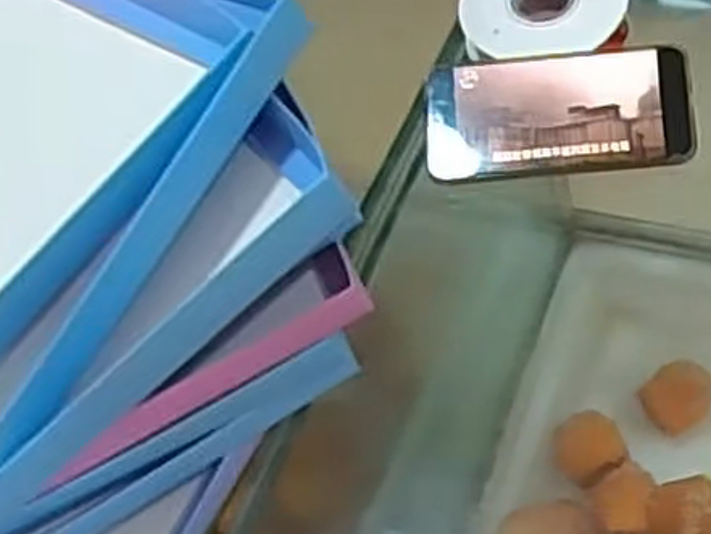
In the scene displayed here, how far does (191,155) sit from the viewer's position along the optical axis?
0.447 meters

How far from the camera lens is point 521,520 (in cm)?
73.1

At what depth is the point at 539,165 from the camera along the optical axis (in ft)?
1.966

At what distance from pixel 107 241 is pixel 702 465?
0.559 meters

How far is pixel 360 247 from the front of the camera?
0.607 metres

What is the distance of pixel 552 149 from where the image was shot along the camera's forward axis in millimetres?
589

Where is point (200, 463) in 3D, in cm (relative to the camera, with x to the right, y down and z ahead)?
(-6.9, 9.5, 51.5)

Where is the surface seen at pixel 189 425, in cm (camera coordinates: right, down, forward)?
(-6.9, 7.1, 48.0)

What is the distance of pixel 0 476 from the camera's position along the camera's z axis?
0.425m

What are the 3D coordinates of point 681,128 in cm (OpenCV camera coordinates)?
(19.1, -8.3, 56.9)

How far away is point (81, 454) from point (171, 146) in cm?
12.9

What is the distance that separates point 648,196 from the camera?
5.695 feet

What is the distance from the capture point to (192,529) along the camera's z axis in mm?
523

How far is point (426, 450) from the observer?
0.828 metres
